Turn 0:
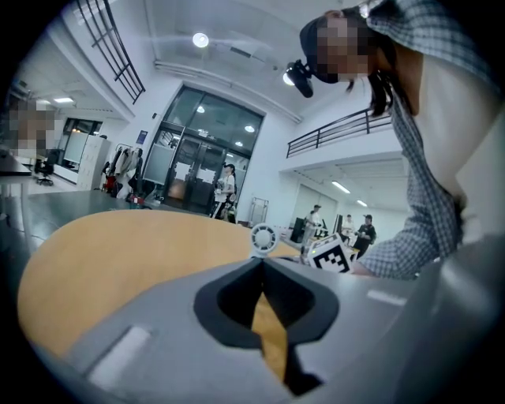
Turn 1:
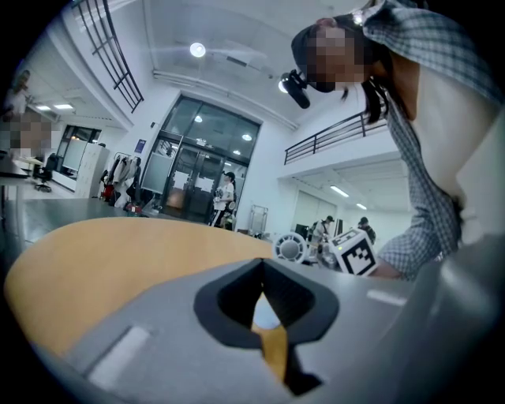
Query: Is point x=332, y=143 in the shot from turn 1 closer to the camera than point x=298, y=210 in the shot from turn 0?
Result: Yes
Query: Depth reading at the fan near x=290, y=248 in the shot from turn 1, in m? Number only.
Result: 0.19
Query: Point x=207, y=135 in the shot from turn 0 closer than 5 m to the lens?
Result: Yes
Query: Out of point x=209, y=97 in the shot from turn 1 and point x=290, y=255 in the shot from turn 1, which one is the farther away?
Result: point x=209, y=97 in the shot from turn 1
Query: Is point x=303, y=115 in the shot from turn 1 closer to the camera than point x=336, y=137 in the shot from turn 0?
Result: No
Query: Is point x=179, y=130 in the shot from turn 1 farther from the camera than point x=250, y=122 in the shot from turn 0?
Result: No
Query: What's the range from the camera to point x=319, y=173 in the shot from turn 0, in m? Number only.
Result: 3.04
